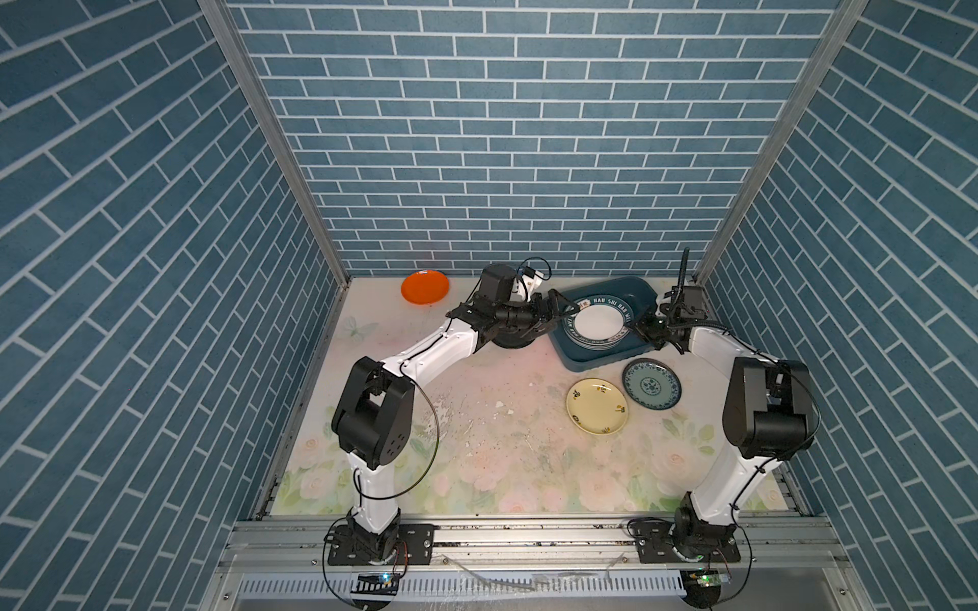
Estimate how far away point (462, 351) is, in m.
0.64
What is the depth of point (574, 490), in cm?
82.5
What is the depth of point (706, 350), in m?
0.67
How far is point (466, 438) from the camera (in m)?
0.90
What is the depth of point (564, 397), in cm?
96.2
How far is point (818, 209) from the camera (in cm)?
80.8
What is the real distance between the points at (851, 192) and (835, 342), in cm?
29.8
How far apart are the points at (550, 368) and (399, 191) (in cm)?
64.6
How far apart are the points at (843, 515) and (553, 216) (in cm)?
93.6
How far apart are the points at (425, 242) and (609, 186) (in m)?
0.57
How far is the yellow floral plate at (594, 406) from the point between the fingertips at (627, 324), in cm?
23.4
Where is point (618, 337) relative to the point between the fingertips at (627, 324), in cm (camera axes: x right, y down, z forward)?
-3.1, 3.2, -2.6
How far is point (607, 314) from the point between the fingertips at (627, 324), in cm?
9.9
